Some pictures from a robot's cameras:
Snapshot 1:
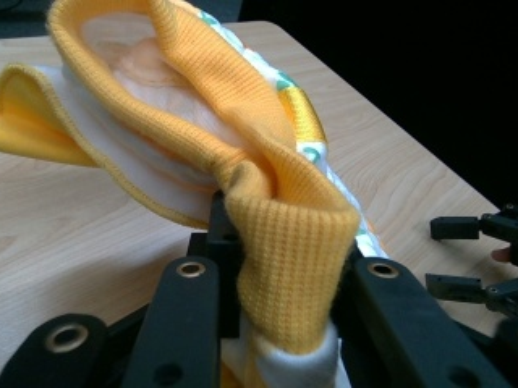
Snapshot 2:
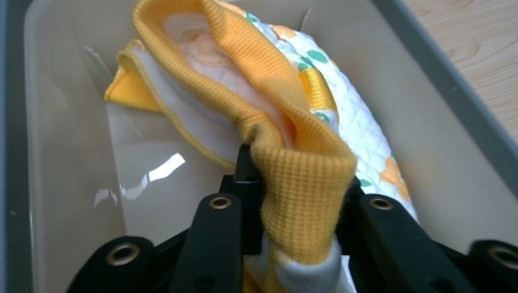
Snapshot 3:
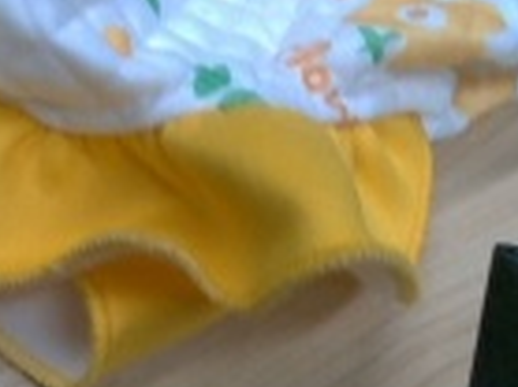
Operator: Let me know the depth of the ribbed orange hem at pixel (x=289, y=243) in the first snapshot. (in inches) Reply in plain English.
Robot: Roughly 2.8 in from the viewpoint.
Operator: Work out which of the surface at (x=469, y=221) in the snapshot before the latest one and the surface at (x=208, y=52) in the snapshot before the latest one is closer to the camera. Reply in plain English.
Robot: The surface at (x=208, y=52) in the snapshot before the latest one is closer.
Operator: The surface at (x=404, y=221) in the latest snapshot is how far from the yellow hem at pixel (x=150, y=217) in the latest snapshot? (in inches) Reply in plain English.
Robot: About 2.0 in apart.
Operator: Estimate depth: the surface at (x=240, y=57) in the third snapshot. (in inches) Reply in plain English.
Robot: Approximately 5.8 in.
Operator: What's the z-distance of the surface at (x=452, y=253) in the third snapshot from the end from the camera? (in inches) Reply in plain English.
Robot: 14.2 in or so.
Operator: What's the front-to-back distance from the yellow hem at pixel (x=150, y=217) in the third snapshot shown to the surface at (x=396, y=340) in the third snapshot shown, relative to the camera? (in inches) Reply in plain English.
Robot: by 1.1 in
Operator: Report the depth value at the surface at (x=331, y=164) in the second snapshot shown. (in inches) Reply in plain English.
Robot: That's 2.7 in.
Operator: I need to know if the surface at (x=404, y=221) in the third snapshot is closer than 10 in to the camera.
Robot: Yes.
